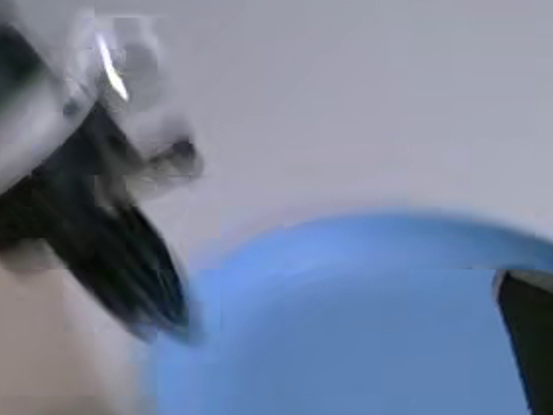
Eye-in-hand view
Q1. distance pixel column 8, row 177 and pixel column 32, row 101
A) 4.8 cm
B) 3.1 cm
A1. B) 3.1 cm

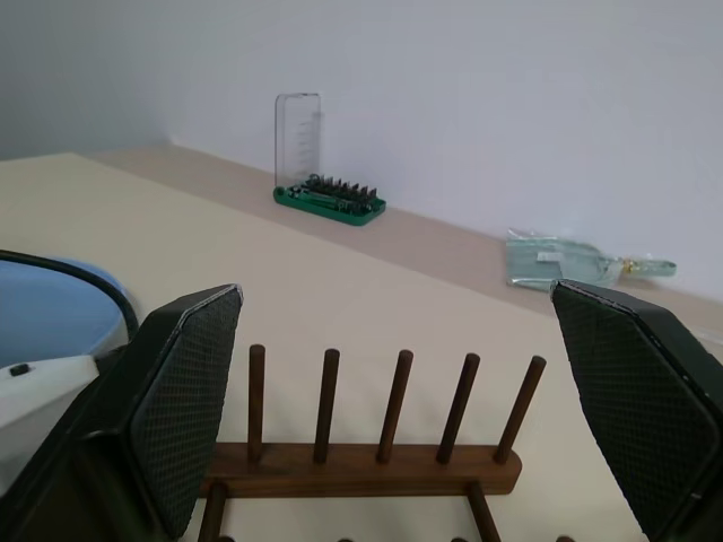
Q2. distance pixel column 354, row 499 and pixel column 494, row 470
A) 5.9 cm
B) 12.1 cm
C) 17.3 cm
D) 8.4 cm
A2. D) 8.4 cm

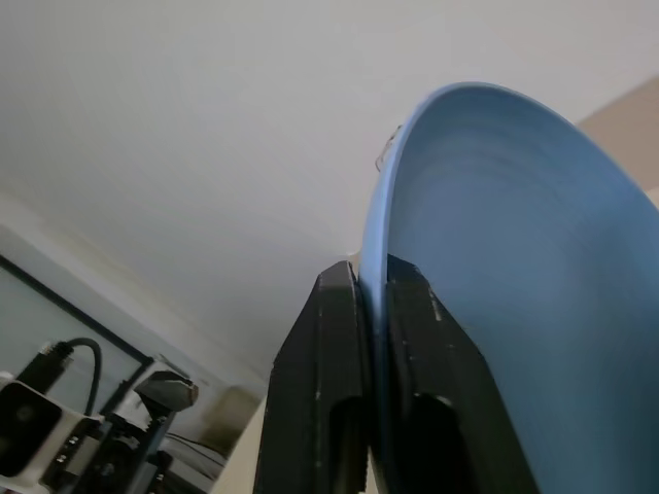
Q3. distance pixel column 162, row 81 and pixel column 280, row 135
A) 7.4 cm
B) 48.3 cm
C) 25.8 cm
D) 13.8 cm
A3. C) 25.8 cm

